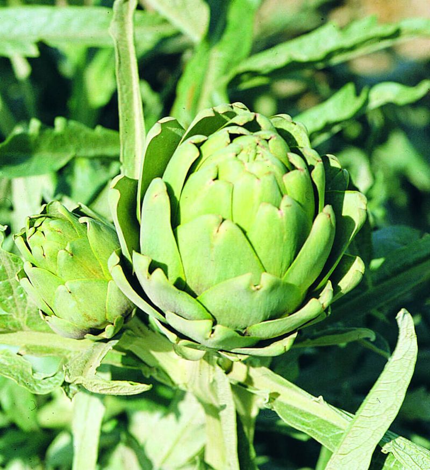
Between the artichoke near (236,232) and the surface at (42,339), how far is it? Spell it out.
thirteen centimetres
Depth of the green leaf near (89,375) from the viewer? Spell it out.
forty-one centimetres
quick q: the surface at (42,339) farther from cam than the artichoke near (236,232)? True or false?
true
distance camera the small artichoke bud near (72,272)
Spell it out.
forty centimetres
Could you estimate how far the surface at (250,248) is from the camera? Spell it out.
thirty-eight centimetres
